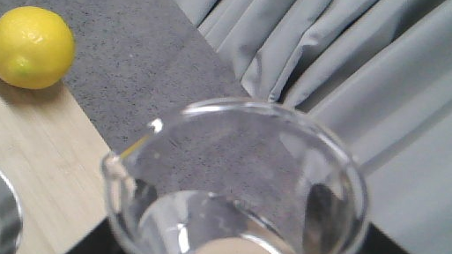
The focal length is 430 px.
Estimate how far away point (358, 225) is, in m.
0.090
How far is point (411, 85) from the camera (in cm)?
59.9
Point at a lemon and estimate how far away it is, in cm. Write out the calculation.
Position in the image: (31, 46)
Opposite edges: (21, 86), (40, 8)
Apparent span = sqrt((40 - 21)**2 + (86 - 8)**2) = 80 px
Physical span ~ 6.7 cm
Depth = focal length * physical span / apparent span = 430 * 6.7 / 80 = 36.0 cm
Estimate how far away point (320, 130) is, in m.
0.105
